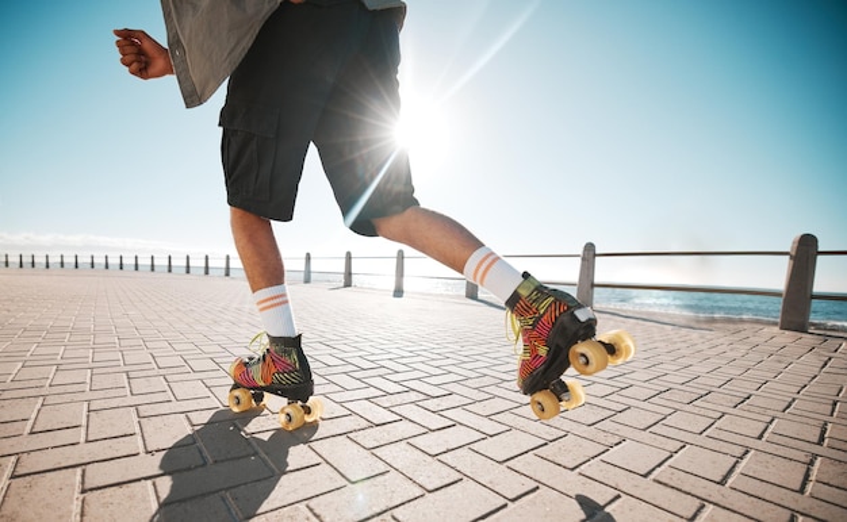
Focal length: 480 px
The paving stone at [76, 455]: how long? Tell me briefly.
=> Roughly 0.234 meters at its longest.
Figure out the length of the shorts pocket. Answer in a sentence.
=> I'd guess 0.193 meters.
